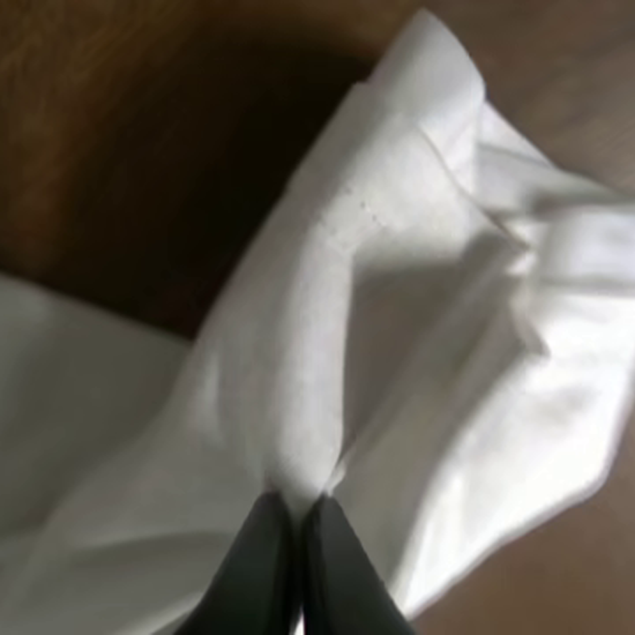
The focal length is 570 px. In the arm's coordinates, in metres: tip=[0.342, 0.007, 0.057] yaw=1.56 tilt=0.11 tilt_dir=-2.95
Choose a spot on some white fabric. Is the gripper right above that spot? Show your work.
White fabric: at (0, 484)
Spot straight below the gripper: (298, 425)
Error right in the picture: about -0.089 m
Error up in the picture: about -0.039 m
Picture right, in the arm's axes = (cos(yaw), sin(yaw)) = (cos(1.56), sin(1.56)) = (0.011, 1.000)
Picture up, in the arm's axes = (-sin(yaw), cos(yaw)) = (-1.000, 0.011)
Move = error right * picture right + error up * picture up = -0.089 * (0.011, 1.000) + (-0.039) * (-1.000, 0.011) = (0.038, -0.089) m
Target = tip + move = (0.342, 0.007) + (0.038, -0.089) = (0.380, -0.082) m
Length of the move = sqrt(0.038^2 + (-0.089)^2) = 0.097 m
Lined up (within 0.02 m)? 0.097 >= 0.02, so no
